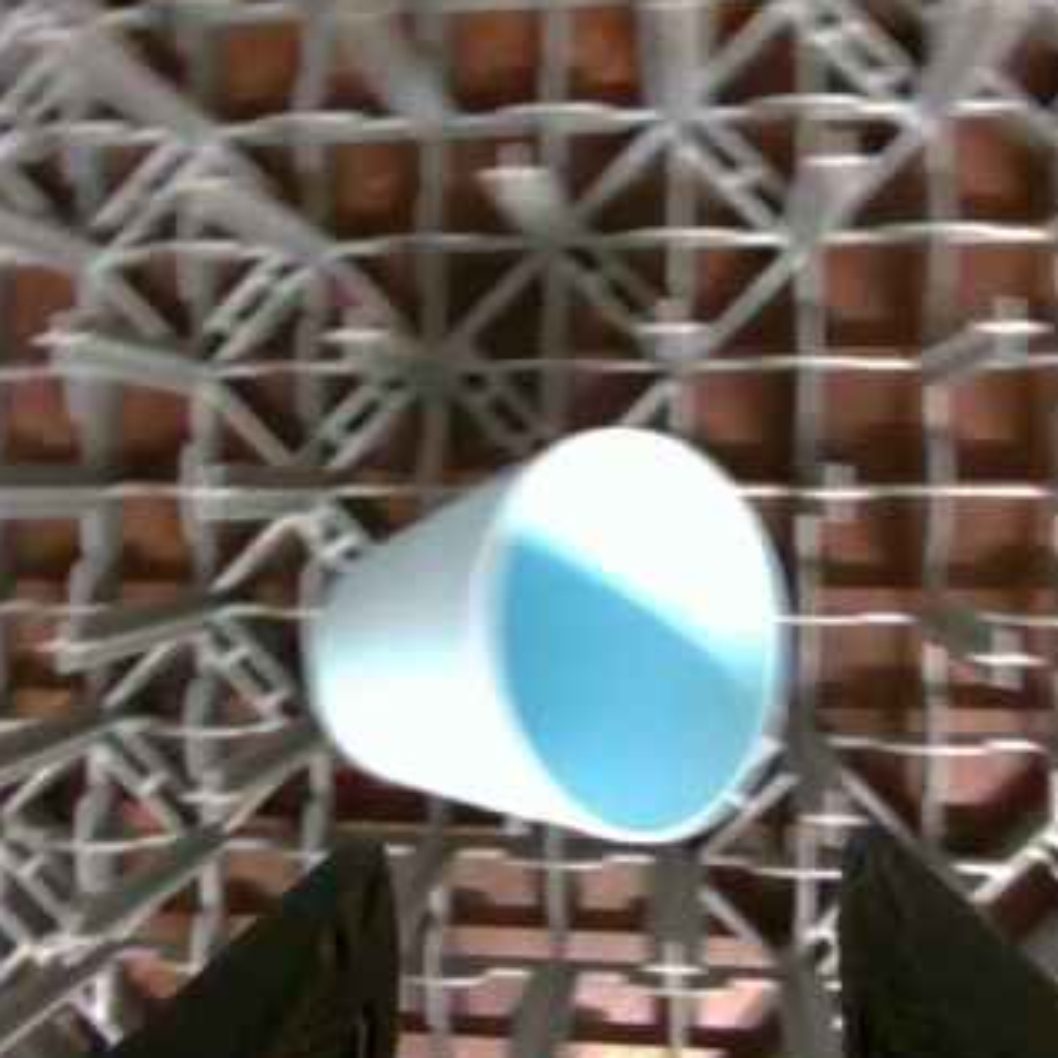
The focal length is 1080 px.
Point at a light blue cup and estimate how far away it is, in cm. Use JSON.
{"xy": [613, 563], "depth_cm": 23.5}
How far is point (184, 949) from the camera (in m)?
0.347
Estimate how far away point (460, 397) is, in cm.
32.7
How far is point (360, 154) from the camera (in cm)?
33.6
